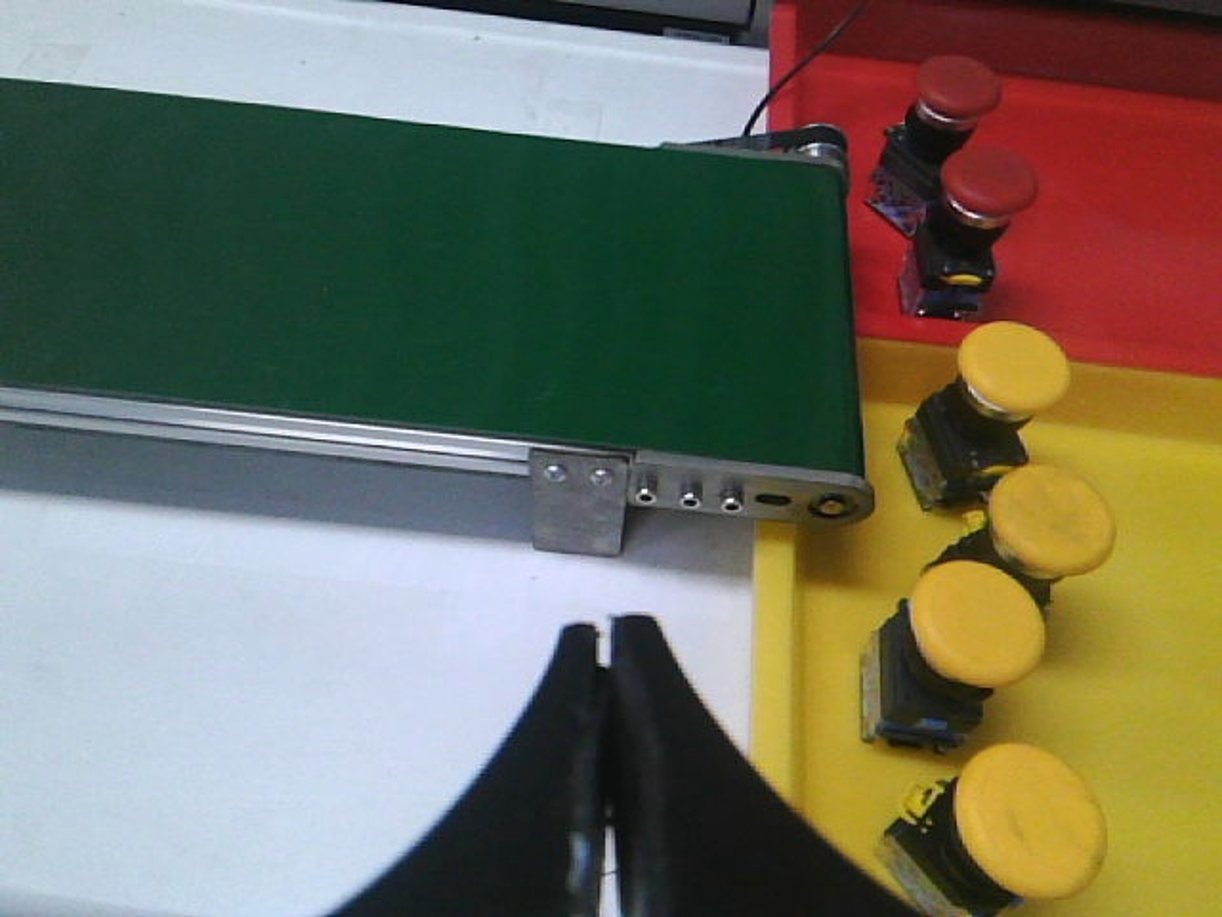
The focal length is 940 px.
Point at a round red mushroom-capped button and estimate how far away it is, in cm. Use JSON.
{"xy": [957, 86], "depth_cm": 41.1}
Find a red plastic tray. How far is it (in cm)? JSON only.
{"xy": [1110, 266], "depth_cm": 46.2}
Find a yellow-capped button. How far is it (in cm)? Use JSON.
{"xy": [1028, 820], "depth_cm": 24.2}
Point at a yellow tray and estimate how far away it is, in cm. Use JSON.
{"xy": [1121, 698], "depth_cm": 34.1}
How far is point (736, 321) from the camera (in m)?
0.340
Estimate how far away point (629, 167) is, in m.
0.380
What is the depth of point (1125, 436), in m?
0.406
